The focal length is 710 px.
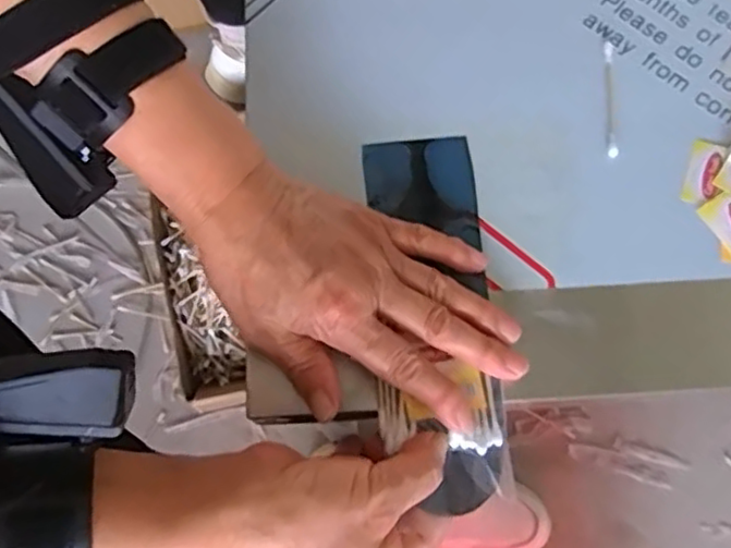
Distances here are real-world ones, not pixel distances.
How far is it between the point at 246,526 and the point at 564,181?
9.45 inches

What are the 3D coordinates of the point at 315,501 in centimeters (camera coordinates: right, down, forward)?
(-2.0, 9.2, 29.2)

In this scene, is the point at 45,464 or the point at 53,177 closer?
the point at 45,464

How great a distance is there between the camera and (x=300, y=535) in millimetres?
291

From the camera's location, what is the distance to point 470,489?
343 mm

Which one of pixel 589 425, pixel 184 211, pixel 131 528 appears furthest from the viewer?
pixel 589 425

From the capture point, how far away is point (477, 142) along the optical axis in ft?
1.295

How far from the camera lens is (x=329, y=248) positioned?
1.094 feet

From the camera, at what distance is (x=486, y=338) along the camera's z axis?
1.139ft

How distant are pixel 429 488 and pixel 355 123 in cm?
20.1

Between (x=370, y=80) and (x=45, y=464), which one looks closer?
(x=45, y=464)

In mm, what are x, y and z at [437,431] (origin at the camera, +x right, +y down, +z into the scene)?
(35, 76, 345)

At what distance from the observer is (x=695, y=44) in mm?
411

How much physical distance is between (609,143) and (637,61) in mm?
61

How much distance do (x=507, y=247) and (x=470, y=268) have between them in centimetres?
2.7

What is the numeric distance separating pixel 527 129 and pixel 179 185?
19.7 cm

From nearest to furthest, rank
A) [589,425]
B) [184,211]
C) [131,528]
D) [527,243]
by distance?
[131,528] → [184,211] → [527,243] → [589,425]

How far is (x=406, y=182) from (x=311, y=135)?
60mm

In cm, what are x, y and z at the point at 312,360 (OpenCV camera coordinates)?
(-2.5, 4.0, 33.7)

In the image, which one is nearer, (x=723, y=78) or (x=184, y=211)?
(x=184, y=211)

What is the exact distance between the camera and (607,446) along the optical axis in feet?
2.599

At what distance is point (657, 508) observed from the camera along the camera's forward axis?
778 mm

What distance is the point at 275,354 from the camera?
0.340 m
